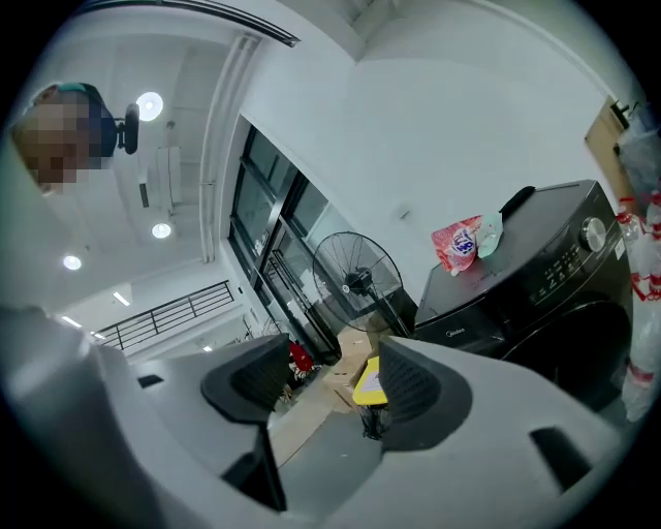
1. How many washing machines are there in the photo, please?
One washing machine.
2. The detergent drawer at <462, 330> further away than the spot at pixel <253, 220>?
Nope
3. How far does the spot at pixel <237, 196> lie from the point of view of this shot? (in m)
3.60
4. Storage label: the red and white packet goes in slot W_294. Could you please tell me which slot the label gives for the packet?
The label gives slot W_294 for the packet.
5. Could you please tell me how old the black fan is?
I can't tell the fan's age from the photo.
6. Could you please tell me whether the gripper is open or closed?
The gripper is open.
